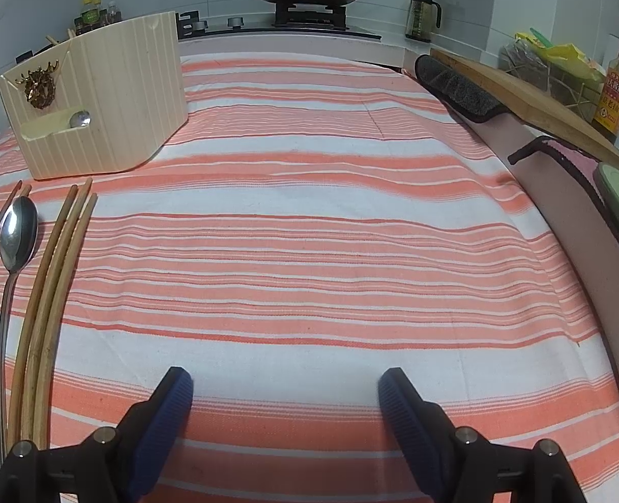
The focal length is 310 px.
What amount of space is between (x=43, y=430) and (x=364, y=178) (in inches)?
9.28

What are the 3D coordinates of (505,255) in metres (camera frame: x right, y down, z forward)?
(0.119, -0.001, 0.163)

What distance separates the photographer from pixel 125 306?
13.0cm

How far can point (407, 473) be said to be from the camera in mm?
88

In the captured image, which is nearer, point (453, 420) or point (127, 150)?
point (453, 420)

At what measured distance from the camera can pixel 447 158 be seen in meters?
0.233

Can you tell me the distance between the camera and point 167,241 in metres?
0.162

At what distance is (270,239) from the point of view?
0.166m

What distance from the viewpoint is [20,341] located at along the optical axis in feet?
0.342

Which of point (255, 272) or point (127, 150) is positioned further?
point (127, 150)

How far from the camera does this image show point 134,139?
0.686ft

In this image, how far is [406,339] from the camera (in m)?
0.127

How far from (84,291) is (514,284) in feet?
0.776

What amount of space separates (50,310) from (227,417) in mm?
115

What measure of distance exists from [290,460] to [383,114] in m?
0.317

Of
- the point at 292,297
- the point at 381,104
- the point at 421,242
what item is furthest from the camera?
the point at 381,104

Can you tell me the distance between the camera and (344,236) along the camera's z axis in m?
0.170

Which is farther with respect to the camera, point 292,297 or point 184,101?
point 184,101

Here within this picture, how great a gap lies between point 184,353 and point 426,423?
0.096 meters

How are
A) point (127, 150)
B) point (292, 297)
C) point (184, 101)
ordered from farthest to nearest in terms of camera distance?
point (184, 101) → point (127, 150) → point (292, 297)

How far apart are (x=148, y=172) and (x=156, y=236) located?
0.083 metres

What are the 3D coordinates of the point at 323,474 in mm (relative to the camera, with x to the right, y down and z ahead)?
(6, 76, 88)

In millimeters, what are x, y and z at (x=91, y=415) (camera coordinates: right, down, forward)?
(-88, 65, 91)
